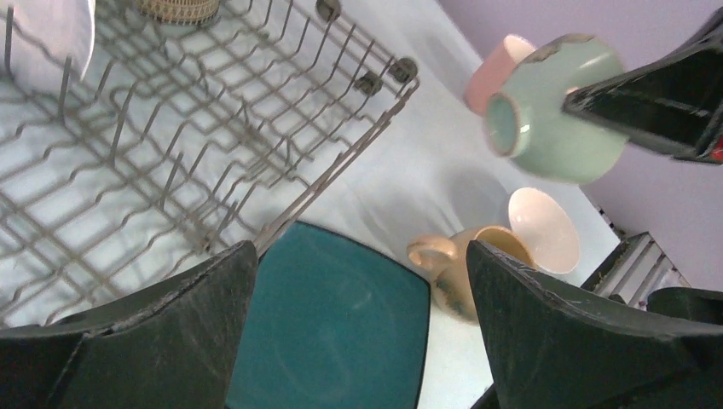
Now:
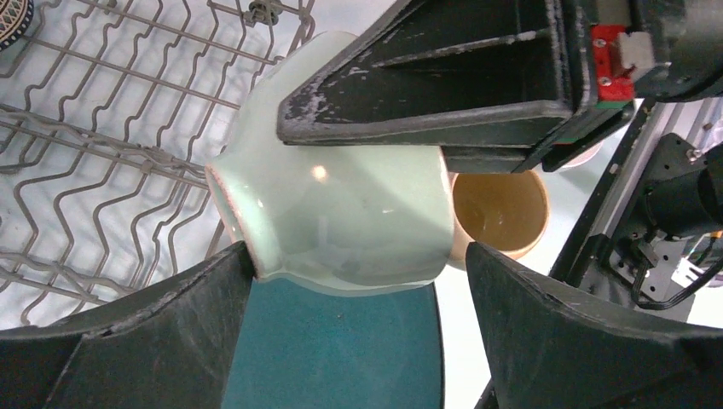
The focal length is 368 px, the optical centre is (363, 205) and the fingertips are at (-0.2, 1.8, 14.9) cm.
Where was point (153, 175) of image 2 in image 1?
[243, 146]
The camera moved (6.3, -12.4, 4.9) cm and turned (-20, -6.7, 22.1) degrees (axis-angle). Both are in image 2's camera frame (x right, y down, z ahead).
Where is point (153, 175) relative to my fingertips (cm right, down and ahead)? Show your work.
In image 1: (243, 146)
Lens distortion: small
With the camera's turn undone = (243, 146) rotated by (20, 6.7, -22.1) degrees = (239, 56)
Parallax in y = 56 - 175 = -119 px
Pixels from centre = 56 - 205 = -149 px
Depth = (focal length * move down - pixels from centre * move ahead) / parallax = (368 * (-12.4) - (-149) * 4.9) / (-119) = (-4563.2 - (-730.1)) / (-119) = -3833.1 / (-119) = 32.2 cm
Right of the camera ≈ -18.7 cm
Down from the camera ≈ -2.7 cm
Offset = (right, down, depth) - fingertips = (-18.7, -2.7, 32.2) - (-0.2, 1.8, 14.9) = (-18.5, -4.5, 17.3) cm
Between the fingers? no
